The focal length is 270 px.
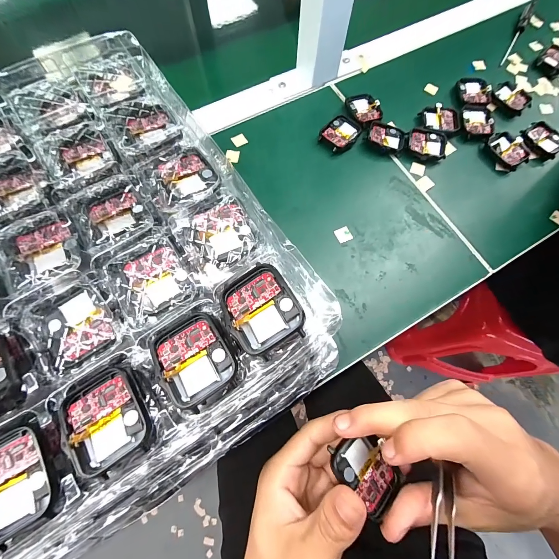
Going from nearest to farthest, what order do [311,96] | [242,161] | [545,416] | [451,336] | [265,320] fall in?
[265,320] < [242,161] < [311,96] < [451,336] < [545,416]

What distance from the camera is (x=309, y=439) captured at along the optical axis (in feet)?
0.625

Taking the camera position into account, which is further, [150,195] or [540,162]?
[540,162]

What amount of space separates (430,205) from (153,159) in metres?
0.277

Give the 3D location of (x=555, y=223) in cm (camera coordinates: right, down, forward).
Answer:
(30.5, -6.2, 30.0)

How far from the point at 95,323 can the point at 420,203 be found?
0.317m

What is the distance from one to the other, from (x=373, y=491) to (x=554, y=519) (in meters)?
0.109

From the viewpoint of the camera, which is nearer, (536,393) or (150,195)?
(150,195)

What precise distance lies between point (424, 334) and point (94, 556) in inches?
43.47

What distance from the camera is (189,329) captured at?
0.504ft

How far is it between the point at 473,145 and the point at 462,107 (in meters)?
0.052

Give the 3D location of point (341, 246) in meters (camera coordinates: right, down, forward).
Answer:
(0.065, -0.035, 0.284)

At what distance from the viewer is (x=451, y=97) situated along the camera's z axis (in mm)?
343

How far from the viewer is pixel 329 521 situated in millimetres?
151

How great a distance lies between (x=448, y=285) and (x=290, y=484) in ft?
0.747

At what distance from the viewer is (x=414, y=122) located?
1.076 ft

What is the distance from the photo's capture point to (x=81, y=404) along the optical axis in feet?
0.470

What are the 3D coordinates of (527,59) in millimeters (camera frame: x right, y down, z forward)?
(337, -299, 369)

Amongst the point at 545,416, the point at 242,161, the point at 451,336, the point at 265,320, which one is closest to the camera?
the point at 265,320

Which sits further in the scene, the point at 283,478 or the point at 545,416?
the point at 545,416

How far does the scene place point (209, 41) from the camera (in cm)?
65.0

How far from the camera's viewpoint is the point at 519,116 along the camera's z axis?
34.1 cm

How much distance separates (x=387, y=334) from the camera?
0.840ft
